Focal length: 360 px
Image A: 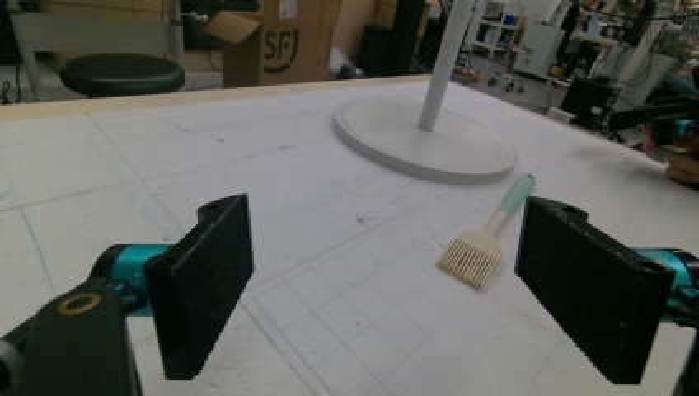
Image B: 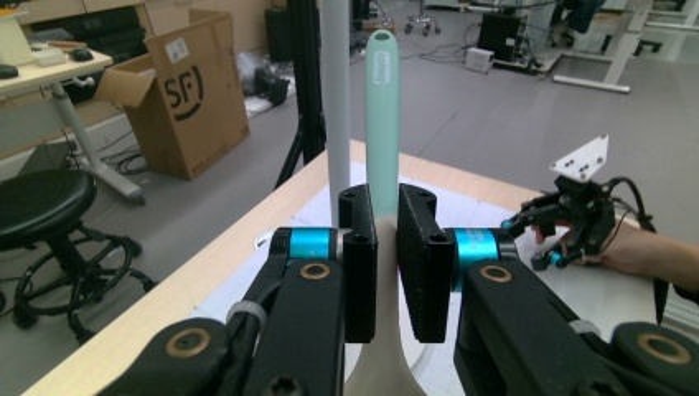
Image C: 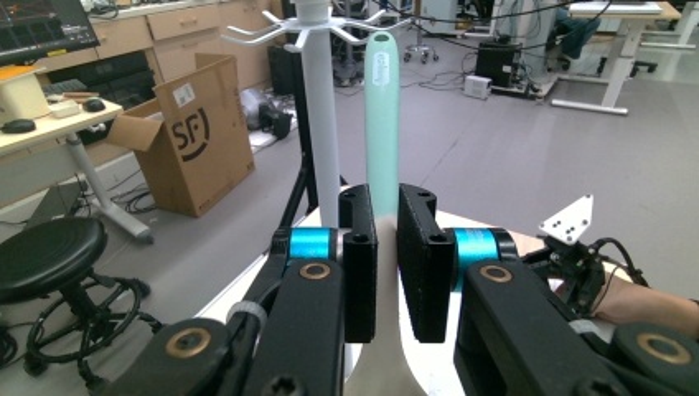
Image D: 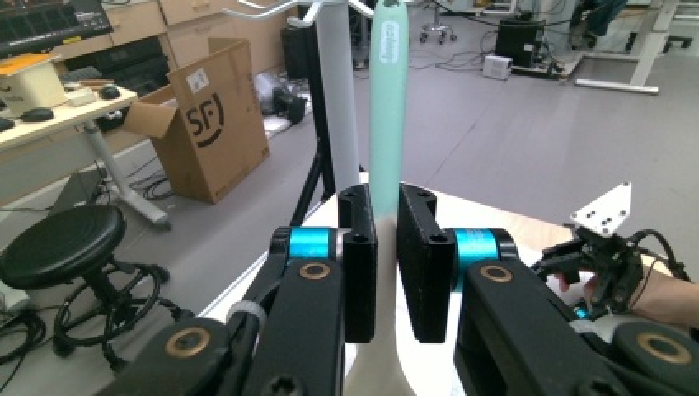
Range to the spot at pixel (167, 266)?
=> 149.8 cm
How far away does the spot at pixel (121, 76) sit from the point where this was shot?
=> 222.9 cm
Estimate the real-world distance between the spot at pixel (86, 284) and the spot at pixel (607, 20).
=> 411.5 cm
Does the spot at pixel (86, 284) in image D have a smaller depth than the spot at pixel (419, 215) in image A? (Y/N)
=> N
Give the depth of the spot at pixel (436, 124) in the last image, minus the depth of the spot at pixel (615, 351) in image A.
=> 228.6 cm
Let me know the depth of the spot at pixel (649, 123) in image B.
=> 222.3 cm
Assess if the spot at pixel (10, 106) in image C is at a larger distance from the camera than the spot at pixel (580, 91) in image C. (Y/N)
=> N
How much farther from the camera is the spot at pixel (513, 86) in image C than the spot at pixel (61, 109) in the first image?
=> 267.4 cm
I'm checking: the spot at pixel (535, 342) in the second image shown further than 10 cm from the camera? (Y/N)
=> N
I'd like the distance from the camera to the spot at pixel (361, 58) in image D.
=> 339.7 cm
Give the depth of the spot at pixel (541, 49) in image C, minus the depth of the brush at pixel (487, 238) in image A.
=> 271.8 cm
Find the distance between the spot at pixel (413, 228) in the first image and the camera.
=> 25.8 cm
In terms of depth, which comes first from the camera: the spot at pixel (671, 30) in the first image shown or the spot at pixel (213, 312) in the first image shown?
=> the spot at pixel (213, 312) in the first image shown
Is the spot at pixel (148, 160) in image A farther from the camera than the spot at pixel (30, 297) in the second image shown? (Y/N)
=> N
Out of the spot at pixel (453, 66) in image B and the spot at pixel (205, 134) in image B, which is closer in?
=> the spot at pixel (205, 134) in image B
